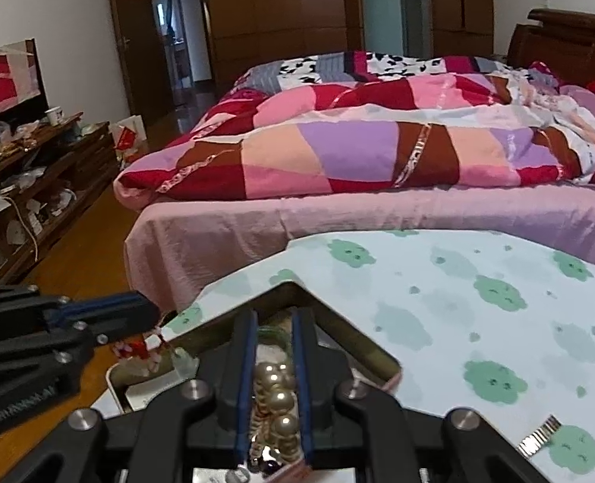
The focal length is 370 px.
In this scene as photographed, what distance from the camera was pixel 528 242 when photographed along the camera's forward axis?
427 mm

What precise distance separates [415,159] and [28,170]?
5.942 feet

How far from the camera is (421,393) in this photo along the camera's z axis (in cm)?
28.9

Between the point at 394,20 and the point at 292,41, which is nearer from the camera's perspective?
the point at 292,41

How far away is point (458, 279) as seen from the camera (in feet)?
1.305

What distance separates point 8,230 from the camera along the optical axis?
1297 millimetres

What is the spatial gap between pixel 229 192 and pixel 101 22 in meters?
2.754

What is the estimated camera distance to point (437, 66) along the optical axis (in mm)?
1826

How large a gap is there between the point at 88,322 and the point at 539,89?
1790mm

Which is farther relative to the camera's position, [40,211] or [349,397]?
[40,211]

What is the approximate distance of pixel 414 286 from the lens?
0.398 metres

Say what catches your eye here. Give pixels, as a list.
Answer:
- pearl necklace (277, 406)

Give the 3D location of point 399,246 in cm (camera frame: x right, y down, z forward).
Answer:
(13.1, 0.7, 45.8)

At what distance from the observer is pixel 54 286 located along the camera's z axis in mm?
1355

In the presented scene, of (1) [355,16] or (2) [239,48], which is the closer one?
(1) [355,16]

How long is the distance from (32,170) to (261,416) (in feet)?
6.534

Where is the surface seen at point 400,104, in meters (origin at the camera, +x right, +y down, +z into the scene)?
(0.335, -0.434, 1.077)

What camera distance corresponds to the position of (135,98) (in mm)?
3069
